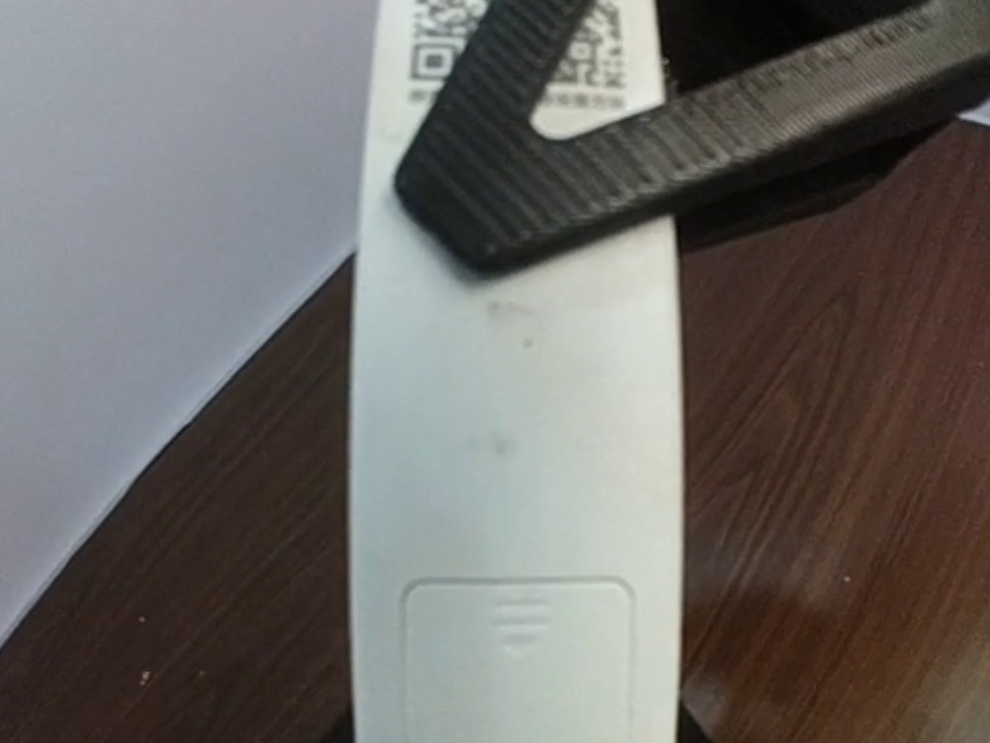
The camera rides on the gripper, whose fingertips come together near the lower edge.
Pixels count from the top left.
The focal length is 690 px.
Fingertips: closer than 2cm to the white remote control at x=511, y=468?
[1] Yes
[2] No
2
